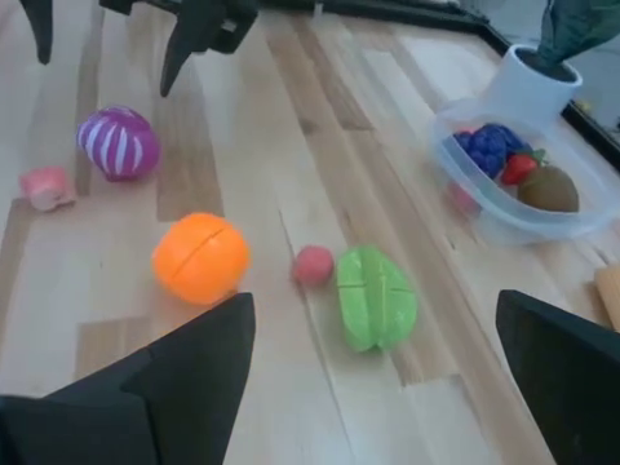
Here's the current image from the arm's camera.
- Someone sees this photo directly on a screen. Which half, right or left, should they look at to find the striped purple produce?
A) left
B) right
- A)
- Measuring x from the photo's centre, increasing to the right, is the ball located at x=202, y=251's horizontal error positive or negative?
A) positive
B) negative
- B)
- If something struck the striped purple produce on its left as seen in the photo, would the striped purple produce move toward the edge or the middle of the frame?
A) the edge
B) the middle
- B)
- If a loop walks image rows from top to bottom, which of the striped purple produce or the ball does it hit first?
A) the ball
B) the striped purple produce
- B)
